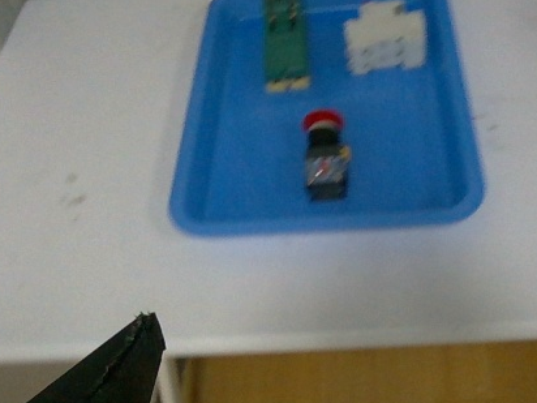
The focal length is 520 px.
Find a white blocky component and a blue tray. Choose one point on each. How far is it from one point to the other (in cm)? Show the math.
White blocky component: at (387, 37), depth ≈ 50.5 cm
Blue tray: at (413, 170), depth ≈ 46.1 cm
Difference in the image plane ≈ 13.4 cm
Depth difference = 50.5 - 46.1 = 4.4 cm
Straight-line distance = sqrt(difference in the image plane^2 + depth difference^2) = sqrt(13.4^2 + 4.4^2) = 14.1 cm
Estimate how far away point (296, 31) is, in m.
0.53
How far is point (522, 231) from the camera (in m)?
0.42
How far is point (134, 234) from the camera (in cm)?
46.8
